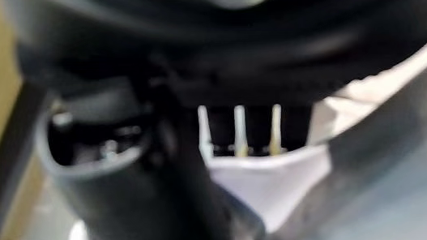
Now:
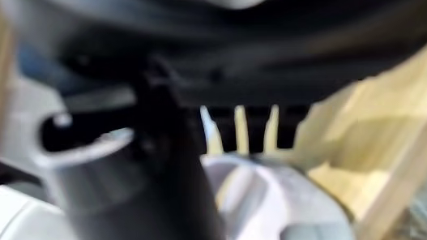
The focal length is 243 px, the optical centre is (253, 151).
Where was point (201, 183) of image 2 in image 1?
on the gripper
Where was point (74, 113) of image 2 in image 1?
on the gripper
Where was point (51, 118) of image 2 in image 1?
on the gripper
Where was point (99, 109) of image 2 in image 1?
on the gripper
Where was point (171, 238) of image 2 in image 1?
on the gripper
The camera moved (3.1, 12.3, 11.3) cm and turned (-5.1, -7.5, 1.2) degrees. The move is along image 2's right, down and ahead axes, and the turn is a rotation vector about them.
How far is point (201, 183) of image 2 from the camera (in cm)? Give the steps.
In image 1: it moves with the camera, so can't triangulate
Estimated depth ≈ 6.1 cm
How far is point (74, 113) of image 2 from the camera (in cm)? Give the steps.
In image 1: it moves with the camera, so can't triangulate
Estimated depth ≈ 4.9 cm
